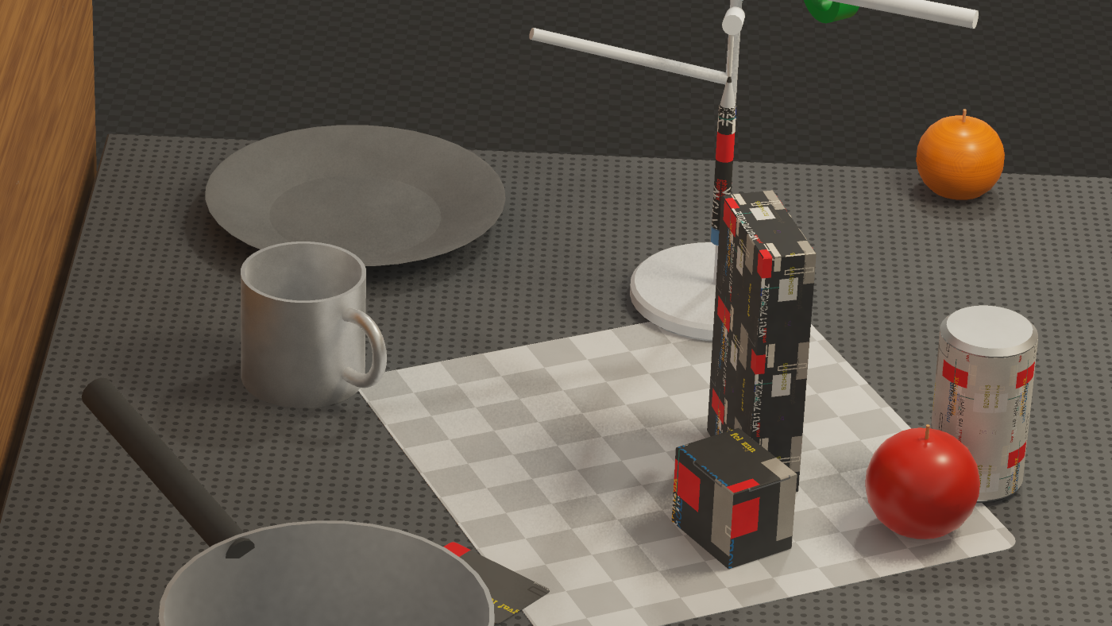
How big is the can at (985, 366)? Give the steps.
Actual size ≈ 10.6 cm
Endpoints: (976, 462), (991, 305)
Size in the image = √((991 − 976)² + (462 − 305)²) = 158 px
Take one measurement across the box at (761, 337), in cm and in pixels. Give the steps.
Actual size ≈ 16.9 cm
Endpoints: (755, 441), (770, 191)
Size in the image = √((770 − 755)² + (441 − 191)²) = 250 px
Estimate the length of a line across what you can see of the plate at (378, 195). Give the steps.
Actual size ≈ 22.5 cm
Endpoints: (215, 170), (499, 215)
Size in the image = √((499 − 215)² + (215 − 170)²) = 288 px
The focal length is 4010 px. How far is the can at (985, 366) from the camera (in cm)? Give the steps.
Depth = focal length × actual size ÷ size in the image = 4010 × 10.6 ÷ 158 = 269.0 cm
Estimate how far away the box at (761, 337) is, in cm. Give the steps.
Depth = focal length × actual size ÷ size in the image = 4010 × 16.9 ÷ 250 = 271.1 cm
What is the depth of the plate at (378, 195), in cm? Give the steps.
Depth = focal length × actual size ÷ size in the image = 4010 × 22.5 ÷ 288 = 313.3 cm
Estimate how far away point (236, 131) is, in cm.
486.1
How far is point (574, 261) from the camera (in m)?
3.008
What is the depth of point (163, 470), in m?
2.497
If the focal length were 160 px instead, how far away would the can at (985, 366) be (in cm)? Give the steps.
Depth = focal length × actual size ÷ size in the image = 160 × 10.6 ÷ 158 = 10.7 cm
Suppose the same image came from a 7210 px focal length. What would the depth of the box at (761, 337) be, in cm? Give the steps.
Depth = focal length × actual size ÷ size in the image = 7210 × 16.9 ÷ 250 = 487.4 cm
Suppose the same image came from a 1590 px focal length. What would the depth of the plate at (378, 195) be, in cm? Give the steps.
Depth = focal length × actual size ÷ size in the image = 1590 × 22.5 ÷ 288 = 124.2 cm
